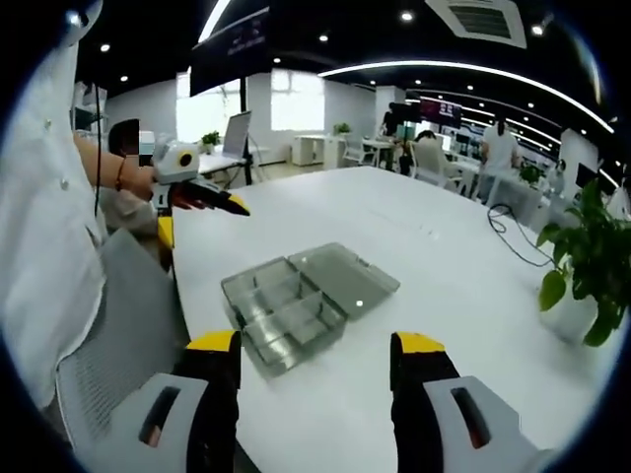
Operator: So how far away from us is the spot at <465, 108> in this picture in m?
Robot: 4.12m.
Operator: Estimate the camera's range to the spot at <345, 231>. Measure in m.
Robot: 0.52m.
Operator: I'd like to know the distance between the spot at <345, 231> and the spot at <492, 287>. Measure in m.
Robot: 0.38m.
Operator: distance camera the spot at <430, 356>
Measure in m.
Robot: 0.10m.
